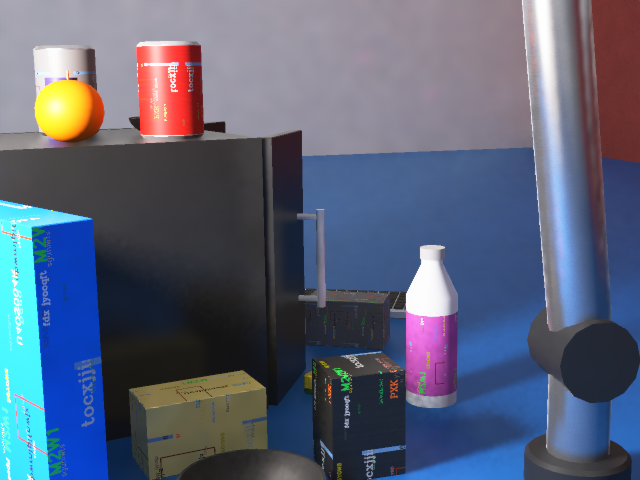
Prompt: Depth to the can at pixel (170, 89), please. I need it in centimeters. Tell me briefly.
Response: That's 102.5 cm.

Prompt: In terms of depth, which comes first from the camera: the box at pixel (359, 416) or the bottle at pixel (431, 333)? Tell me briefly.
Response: The box is closer to the camera.

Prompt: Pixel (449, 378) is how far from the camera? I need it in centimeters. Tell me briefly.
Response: It's 109.7 cm away.

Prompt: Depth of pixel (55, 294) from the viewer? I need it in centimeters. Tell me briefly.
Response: Looks like 73.2 cm.

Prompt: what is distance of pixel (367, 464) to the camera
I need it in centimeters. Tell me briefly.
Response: The depth is 90.3 cm.

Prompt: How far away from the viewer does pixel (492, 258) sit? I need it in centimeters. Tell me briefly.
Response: That's 196.7 cm.

